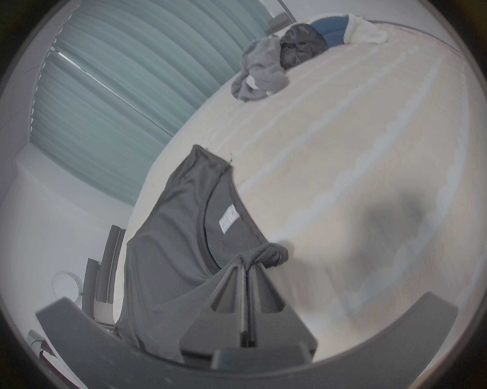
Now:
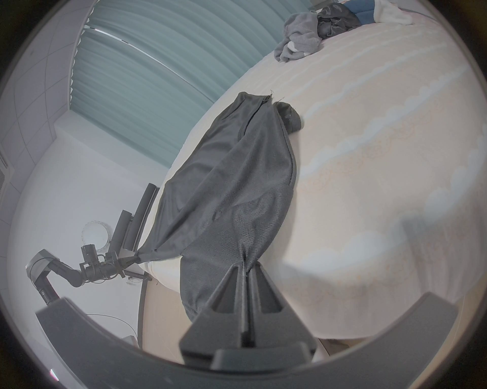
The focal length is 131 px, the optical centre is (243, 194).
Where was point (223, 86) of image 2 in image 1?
[179, 118]
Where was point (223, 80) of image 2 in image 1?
[179, 111]
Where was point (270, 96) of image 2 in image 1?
[230, 165]
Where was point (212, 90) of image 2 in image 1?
[168, 122]
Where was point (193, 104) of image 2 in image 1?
[151, 138]
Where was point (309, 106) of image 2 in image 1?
[288, 213]
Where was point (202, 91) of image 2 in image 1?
[159, 124]
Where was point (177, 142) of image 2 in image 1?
[137, 179]
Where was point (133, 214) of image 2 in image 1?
[100, 262]
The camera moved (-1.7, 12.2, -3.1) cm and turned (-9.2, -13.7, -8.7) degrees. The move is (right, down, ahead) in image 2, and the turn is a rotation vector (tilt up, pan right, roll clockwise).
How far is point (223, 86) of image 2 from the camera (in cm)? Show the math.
In image 1: (179, 118)
Lens distortion: too large to triangulate
Depth ≈ 122.0 cm
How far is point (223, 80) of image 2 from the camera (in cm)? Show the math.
In image 1: (179, 111)
Lens distortion: too large to triangulate
Depth ≈ 116.2 cm
